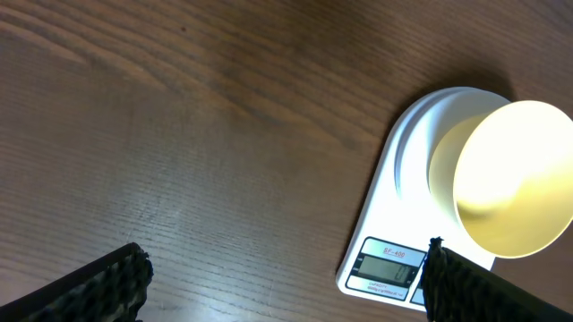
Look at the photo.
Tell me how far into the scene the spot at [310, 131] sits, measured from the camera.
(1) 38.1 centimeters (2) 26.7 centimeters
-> 2
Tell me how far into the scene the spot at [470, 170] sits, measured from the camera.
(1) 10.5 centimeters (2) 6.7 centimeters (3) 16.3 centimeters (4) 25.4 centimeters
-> 4
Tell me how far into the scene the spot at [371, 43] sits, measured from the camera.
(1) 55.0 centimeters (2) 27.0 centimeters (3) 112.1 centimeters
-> 2
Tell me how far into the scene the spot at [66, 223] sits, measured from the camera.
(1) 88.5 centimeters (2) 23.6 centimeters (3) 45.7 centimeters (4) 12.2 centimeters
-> 2
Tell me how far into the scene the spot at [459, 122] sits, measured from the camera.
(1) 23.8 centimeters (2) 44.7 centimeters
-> 1
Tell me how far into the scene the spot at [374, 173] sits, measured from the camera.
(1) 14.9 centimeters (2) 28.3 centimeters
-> 2
